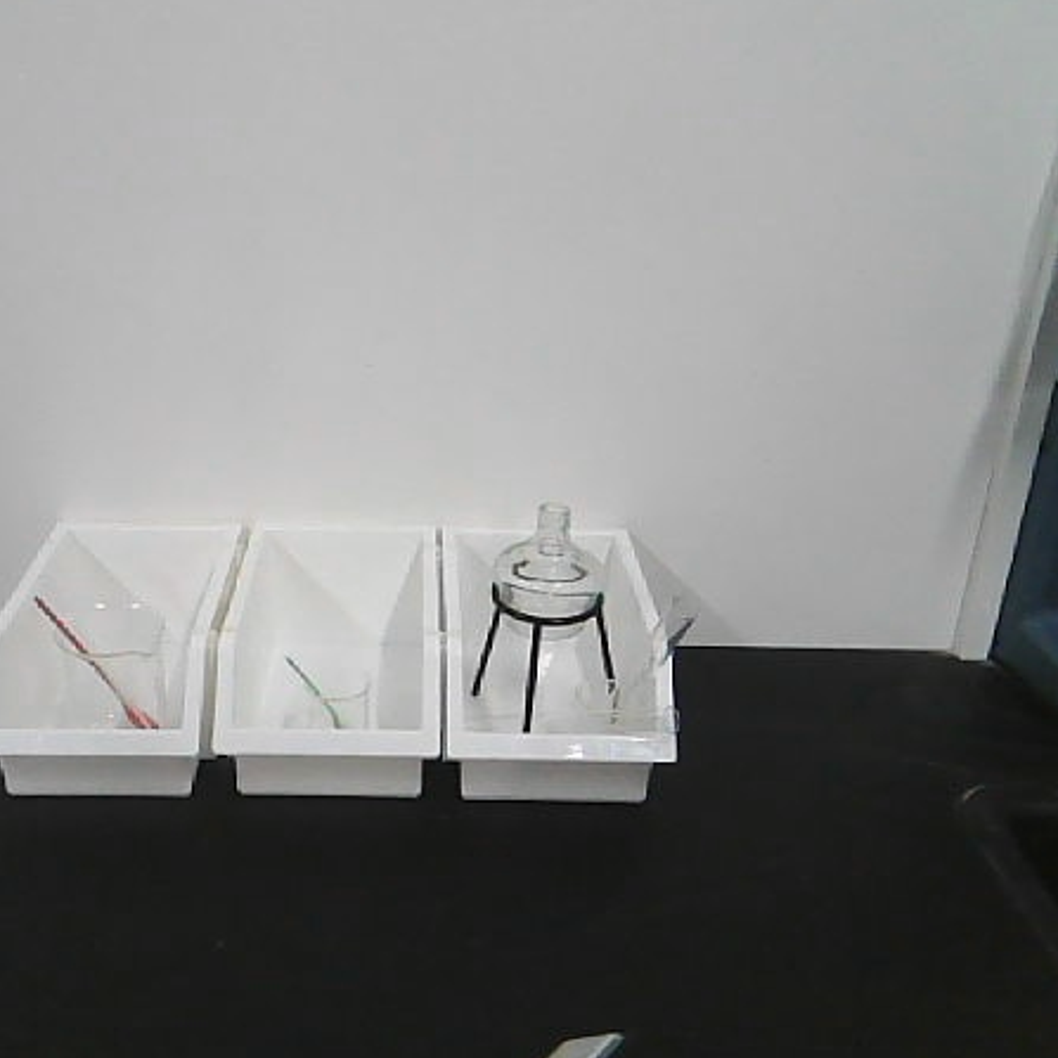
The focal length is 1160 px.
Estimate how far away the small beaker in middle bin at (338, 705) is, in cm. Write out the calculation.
True size ~ 5.8 cm
Opposite edges: (301, 705), (375, 705)
Size in pixels = 375 - 301 = 74 px
Depth = focal length * true size / size in pixels = 1160 * 5.8 / 74 = 90.9 cm
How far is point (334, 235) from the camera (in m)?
0.875
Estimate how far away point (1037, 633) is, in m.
0.946
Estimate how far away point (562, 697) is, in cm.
93.7
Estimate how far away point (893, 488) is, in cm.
95.7
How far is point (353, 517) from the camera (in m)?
0.969
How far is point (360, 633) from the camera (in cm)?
99.9
